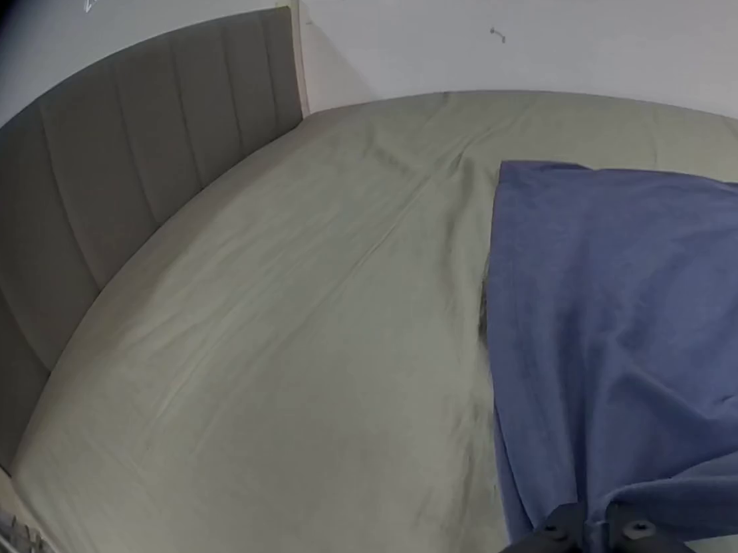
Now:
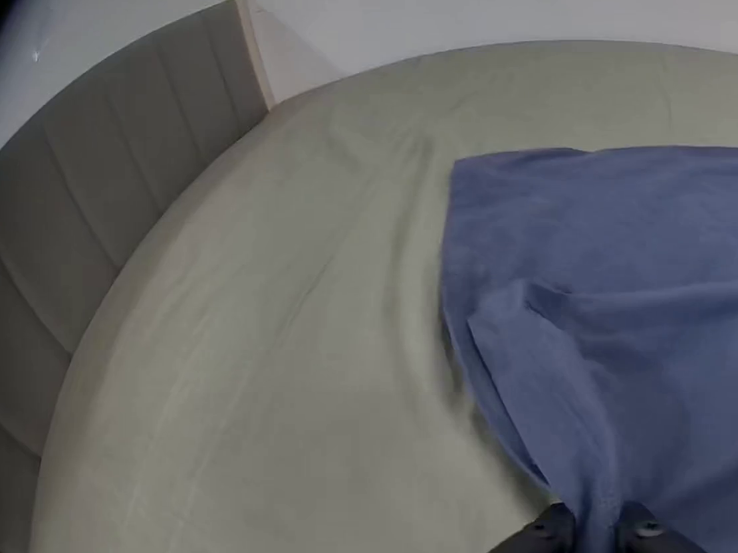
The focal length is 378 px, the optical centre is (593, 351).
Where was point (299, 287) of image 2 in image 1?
[367, 242]
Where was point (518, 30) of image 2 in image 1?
[534, 78]
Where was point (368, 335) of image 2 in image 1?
[429, 272]
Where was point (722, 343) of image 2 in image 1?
[674, 294]
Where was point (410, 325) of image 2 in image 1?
[462, 268]
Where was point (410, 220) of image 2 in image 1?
[457, 209]
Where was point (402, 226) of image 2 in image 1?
[452, 212]
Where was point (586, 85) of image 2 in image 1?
[590, 132]
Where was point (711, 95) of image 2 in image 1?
[690, 147]
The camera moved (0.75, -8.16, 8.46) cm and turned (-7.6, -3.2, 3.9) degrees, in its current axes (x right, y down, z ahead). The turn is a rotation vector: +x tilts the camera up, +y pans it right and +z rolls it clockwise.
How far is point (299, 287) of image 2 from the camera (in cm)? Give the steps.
In image 1: (367, 242)
Lens distortion: too large to triangulate
Depth by eye ≈ 21.1 cm
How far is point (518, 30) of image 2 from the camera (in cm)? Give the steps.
In image 1: (534, 78)
Lens distortion: too large to triangulate
Depth by eye ≈ 67.8 cm
